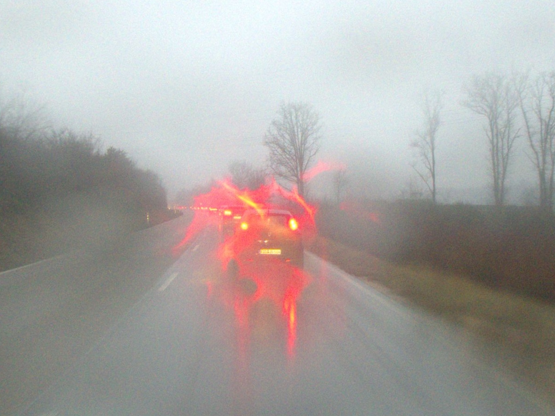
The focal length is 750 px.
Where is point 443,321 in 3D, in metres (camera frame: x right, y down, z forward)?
(2.32, 1.50, 10.46)

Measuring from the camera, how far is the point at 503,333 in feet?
30.7

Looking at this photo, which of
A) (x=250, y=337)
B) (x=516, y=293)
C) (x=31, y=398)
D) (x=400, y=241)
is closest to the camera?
(x=31, y=398)

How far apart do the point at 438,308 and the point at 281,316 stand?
5691 millimetres

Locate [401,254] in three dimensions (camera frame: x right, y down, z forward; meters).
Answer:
(5.18, 1.83, 31.30)

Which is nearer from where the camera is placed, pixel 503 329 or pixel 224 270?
pixel 503 329

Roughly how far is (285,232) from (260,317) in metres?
1.90

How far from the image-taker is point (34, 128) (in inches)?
1578

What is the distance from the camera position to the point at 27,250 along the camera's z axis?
23717 mm

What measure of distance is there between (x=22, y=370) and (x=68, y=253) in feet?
56.1

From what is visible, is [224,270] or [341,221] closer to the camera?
[224,270]

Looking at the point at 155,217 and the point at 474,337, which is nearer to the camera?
the point at 474,337

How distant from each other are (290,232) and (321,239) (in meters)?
0.71

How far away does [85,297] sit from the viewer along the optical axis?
41.2 feet

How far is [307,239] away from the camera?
1674 centimetres

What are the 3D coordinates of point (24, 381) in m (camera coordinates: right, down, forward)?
(-2.21, 1.44, 6.49)

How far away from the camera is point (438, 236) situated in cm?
2809

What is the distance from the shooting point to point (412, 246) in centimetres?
2881

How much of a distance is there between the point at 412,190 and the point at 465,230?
13241 mm

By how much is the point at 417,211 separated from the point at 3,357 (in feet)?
96.3

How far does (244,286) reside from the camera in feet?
54.7

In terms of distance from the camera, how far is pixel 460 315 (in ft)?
35.1

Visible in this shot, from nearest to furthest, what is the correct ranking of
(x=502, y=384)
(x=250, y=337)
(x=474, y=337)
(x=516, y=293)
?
(x=502, y=384) → (x=474, y=337) → (x=250, y=337) → (x=516, y=293)
